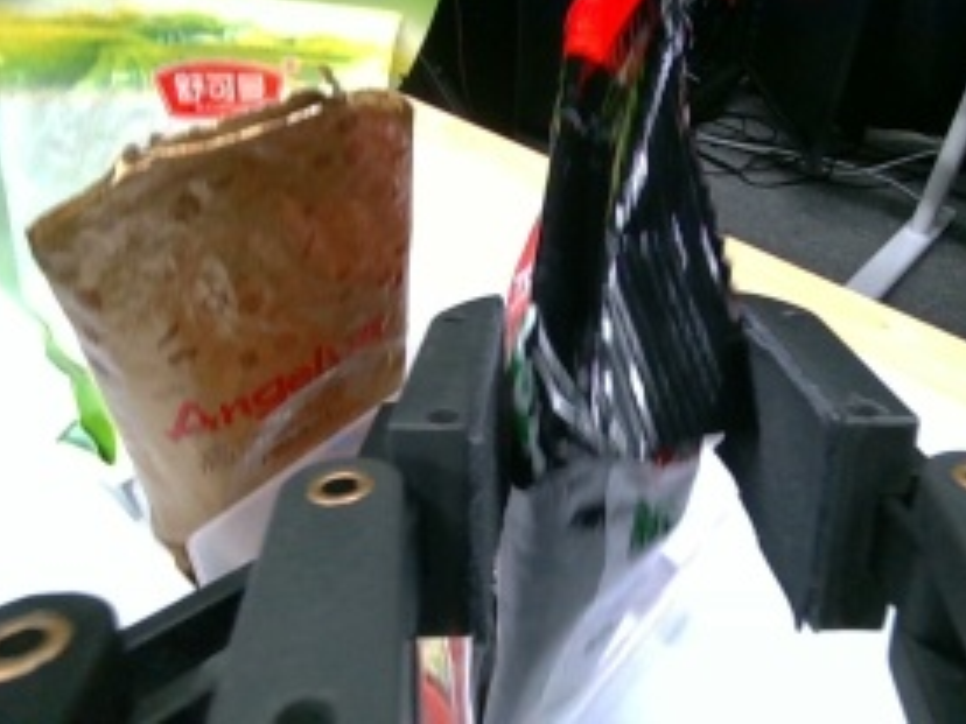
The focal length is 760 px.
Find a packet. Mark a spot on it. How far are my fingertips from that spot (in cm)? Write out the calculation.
Where the fingertips would meet: pixel (615, 348), depth ≈ 11.2 cm
Packet: pixel (225, 257), depth ≈ 16.8 cm
Forward = object depth - fingertip depth = 16.8 - 11.2 = 5.6 cm
Right of the fingertips ≈ -8.2 cm
Down from the fingertips ≈ -1.7 cm
Distance = √(forward² + right² + down²) = √(5.6² + (-8.2)² + (-1.7)²) = 10.1 cm
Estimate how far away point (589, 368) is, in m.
0.09
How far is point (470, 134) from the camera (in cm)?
56.5
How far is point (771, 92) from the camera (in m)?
1.87
